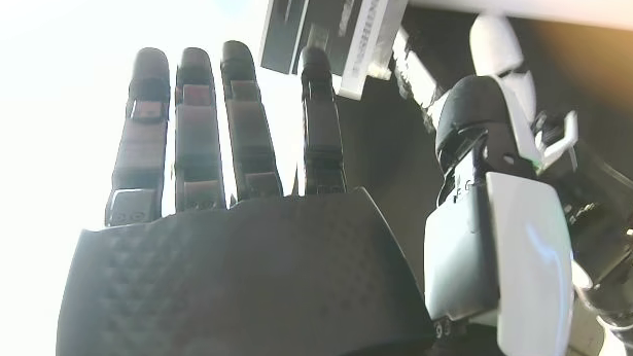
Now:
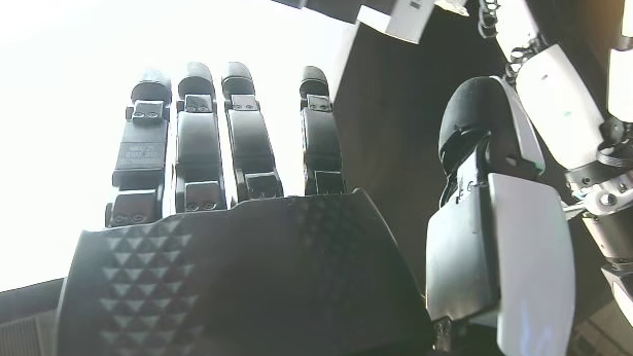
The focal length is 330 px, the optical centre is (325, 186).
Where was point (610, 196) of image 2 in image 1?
hidden
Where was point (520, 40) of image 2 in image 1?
[426, 91]
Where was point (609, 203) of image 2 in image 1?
hidden
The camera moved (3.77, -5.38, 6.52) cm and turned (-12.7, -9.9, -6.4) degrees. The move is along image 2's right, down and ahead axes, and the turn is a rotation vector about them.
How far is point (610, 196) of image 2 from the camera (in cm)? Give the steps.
In image 1: hidden, so can't triangulate
Estimated depth ~ 21.8 cm
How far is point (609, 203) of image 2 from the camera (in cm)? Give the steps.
In image 1: hidden, so can't triangulate
Estimated depth ~ 21.9 cm
